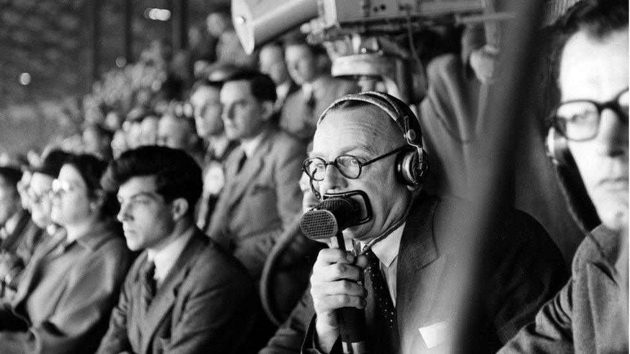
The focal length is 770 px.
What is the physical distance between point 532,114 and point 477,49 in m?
0.50

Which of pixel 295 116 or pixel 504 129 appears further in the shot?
pixel 295 116

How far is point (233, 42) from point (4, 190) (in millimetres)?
1626

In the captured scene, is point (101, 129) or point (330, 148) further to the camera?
point (101, 129)

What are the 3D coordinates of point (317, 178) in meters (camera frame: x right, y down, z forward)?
(0.01, 0.00, 1.47)

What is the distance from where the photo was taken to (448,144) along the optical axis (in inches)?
69.6

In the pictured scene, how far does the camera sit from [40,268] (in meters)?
2.88

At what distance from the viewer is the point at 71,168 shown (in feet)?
9.42

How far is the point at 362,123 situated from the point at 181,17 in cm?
638

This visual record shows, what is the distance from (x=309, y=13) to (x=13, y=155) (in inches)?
201

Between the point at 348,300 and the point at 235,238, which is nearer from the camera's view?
the point at 348,300

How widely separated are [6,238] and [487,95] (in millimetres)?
3129

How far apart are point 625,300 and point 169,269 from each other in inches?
55.1

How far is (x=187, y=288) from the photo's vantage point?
2150 mm

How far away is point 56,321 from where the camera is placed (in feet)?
8.41

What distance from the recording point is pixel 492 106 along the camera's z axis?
1.49 m

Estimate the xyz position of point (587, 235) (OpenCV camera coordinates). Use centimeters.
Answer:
(45, 10, 127)

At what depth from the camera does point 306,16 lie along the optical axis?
1.97 metres

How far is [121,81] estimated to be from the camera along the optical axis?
324 inches

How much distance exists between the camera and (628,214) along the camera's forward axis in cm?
121

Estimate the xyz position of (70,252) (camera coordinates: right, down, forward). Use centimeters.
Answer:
(-89, 28, 281)

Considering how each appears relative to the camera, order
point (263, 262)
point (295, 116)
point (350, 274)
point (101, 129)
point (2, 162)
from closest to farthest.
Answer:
point (350, 274) → point (263, 262) → point (295, 116) → point (101, 129) → point (2, 162)

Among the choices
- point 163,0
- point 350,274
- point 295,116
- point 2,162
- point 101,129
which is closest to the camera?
point 350,274
